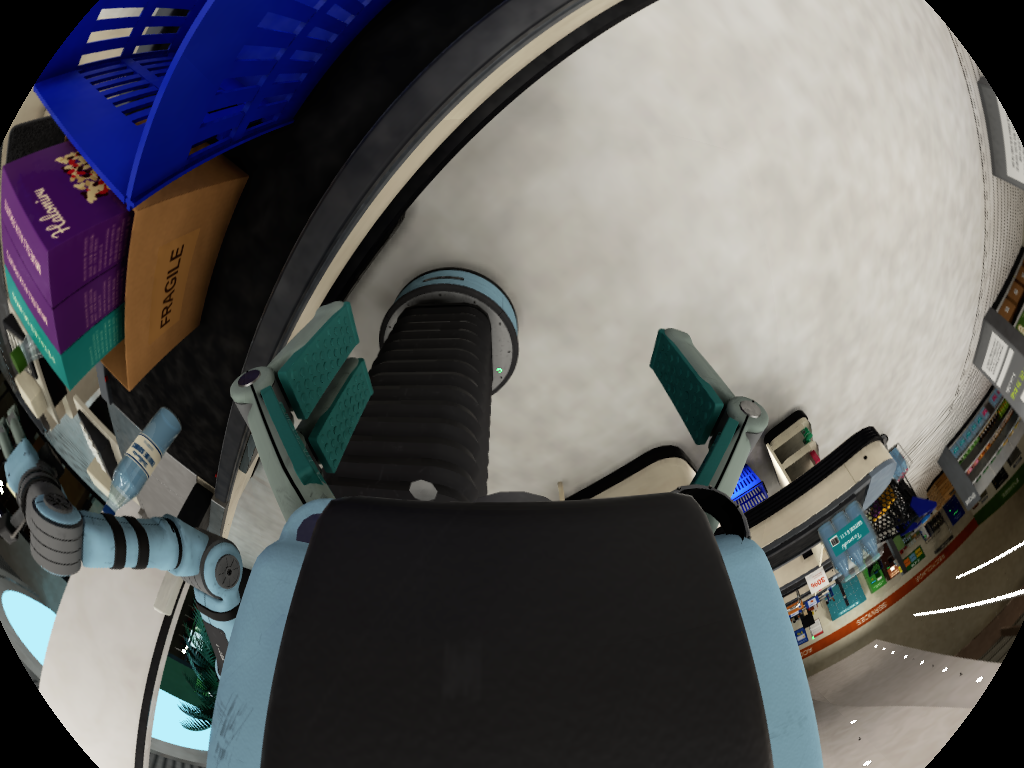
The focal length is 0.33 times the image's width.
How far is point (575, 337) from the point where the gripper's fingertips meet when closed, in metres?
1.323

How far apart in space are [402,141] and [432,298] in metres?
0.805

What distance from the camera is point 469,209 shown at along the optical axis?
108.7 cm

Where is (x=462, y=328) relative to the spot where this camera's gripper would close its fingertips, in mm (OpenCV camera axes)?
(-137, -140, 804)

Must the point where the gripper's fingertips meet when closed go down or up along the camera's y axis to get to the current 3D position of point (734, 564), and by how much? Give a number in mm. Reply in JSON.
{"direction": "down", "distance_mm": 40}

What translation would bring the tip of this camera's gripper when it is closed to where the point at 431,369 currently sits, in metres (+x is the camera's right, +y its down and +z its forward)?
(-0.185, -0.019, 0.640)

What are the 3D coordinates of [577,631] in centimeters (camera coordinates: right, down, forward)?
(0.4, 1.4, 1.6)

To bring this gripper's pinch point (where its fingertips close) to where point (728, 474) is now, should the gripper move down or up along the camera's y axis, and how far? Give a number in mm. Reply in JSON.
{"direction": "down", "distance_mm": 38}

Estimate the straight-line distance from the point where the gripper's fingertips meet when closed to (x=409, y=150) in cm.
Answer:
28.6

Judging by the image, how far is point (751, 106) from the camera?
0.761 meters

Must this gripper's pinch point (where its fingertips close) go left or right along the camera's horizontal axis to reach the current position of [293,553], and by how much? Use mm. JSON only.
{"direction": "left", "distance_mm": 30}

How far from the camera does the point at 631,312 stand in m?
1.341

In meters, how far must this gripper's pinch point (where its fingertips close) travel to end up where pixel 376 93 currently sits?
0.338

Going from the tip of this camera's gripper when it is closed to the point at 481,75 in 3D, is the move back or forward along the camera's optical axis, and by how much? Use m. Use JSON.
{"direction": "forward", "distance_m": 0.100}

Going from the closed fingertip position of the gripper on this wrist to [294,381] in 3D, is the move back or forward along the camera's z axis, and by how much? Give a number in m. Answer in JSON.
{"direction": "back", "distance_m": 0.048}

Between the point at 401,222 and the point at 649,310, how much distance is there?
1.046 m

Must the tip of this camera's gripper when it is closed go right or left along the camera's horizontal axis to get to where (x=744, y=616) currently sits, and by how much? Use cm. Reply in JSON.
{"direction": "right", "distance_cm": 3.2}

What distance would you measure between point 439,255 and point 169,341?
0.997 meters

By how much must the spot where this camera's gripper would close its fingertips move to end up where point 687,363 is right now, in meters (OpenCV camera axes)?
(0.062, 0.008, -0.025)

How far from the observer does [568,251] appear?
118.8 centimetres
